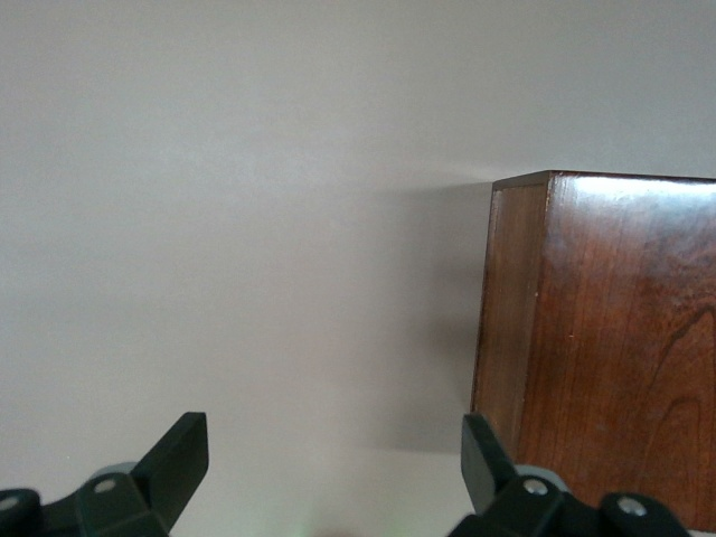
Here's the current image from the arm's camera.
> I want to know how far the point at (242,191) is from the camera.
61.7 centimeters
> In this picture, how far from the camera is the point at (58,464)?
69.9 centimeters
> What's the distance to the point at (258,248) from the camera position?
62.8 centimeters
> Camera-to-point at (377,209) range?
61.0 centimeters
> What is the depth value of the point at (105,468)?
69.6 centimeters
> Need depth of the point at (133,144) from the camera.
61.5 centimeters
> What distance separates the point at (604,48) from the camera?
56.3 centimeters
